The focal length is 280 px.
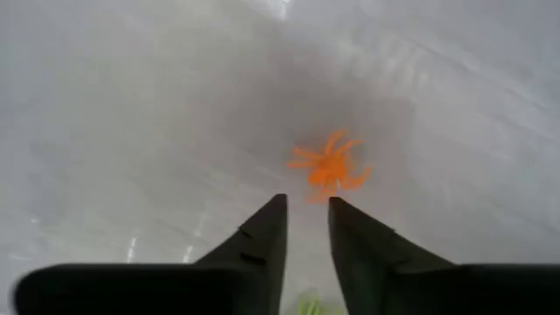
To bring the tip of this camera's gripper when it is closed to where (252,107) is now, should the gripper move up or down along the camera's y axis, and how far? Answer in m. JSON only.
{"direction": "up", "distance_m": 0.038}

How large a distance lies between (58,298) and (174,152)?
8.4 centimetres

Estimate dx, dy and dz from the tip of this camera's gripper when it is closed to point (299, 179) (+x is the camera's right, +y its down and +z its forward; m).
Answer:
(-0.005, -0.010, 0.009)

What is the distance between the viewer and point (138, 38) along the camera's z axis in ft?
0.34

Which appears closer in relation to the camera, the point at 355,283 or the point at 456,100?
the point at 355,283

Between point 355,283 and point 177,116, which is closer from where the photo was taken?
point 355,283

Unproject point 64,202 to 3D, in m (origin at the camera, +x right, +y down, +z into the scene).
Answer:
(-0.095, 0.019, 0.120)

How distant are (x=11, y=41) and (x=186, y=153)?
0.07 m

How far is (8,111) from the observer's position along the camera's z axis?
11.0cm

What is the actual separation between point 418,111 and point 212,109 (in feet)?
0.26

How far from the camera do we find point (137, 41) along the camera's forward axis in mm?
103

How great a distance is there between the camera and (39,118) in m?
0.11

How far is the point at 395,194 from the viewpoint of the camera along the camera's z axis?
0.387 feet

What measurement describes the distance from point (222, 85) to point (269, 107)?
2.0 cm

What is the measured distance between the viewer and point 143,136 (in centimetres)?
11.3

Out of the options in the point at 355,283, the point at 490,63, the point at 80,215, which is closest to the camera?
the point at 355,283

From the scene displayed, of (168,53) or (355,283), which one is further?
(168,53)

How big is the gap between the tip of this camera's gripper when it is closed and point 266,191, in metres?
0.02

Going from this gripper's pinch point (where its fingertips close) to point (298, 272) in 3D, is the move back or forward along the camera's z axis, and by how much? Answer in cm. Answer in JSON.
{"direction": "forward", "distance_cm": 2.2}

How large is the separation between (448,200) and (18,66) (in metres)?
0.18

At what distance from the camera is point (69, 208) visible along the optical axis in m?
0.12

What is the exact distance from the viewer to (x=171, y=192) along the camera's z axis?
0.12m

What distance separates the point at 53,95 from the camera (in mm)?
109

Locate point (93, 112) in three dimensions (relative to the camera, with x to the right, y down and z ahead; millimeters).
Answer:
(-76, -18, 110)

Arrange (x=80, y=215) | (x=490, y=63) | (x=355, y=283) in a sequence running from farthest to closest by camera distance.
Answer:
(x=80, y=215)
(x=490, y=63)
(x=355, y=283)

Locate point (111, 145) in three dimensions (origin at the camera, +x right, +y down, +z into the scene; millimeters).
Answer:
(-71, -5, 114)

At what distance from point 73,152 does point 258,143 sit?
0.248ft
